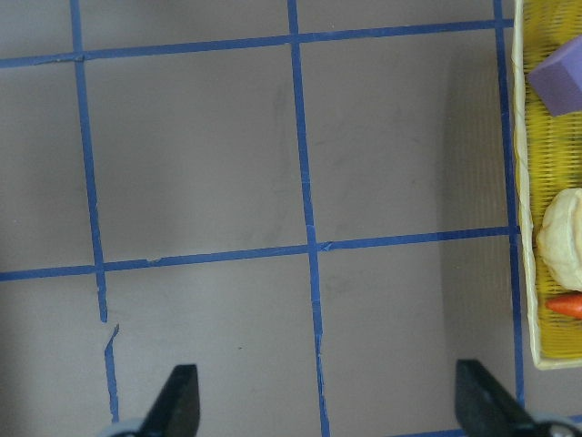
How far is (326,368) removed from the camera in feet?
1.631

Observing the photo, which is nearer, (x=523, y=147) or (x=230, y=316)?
(x=523, y=147)

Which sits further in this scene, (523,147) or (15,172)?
(15,172)

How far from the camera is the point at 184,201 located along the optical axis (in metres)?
0.484

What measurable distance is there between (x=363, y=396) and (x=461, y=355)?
126mm

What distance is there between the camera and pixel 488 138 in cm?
49.1

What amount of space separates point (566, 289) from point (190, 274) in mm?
429

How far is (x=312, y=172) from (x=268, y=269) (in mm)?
122

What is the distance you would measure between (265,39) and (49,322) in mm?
409

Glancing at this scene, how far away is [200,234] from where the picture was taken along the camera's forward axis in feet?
1.594

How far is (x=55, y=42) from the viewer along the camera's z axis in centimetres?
47.2

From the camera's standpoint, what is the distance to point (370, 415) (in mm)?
501

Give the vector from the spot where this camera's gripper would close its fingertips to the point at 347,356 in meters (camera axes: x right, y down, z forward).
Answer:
(0.053, 0.104, 0.337)

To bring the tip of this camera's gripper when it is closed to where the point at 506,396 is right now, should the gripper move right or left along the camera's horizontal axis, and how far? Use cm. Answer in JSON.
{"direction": "right", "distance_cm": 4.8}

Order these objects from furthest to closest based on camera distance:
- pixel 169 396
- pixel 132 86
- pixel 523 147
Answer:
pixel 132 86 > pixel 523 147 > pixel 169 396

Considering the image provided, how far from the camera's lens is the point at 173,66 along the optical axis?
0.477 metres

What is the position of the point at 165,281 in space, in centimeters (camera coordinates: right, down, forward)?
(-14.7, 7.3, 48.8)

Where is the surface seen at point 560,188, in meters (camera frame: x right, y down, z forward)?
(0.311, -0.034, 0.489)

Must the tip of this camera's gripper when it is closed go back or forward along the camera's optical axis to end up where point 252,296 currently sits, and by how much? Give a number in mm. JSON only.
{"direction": "forward", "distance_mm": 331}

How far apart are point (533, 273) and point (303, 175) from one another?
26.1 cm

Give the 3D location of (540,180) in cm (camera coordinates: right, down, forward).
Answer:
(28.6, -4.4, 48.7)

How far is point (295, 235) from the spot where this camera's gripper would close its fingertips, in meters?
0.331

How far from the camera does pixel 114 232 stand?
1.585 feet

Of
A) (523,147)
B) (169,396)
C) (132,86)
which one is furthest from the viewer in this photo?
(132,86)

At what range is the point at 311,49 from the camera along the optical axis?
1.577 feet

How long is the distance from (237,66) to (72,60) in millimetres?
185
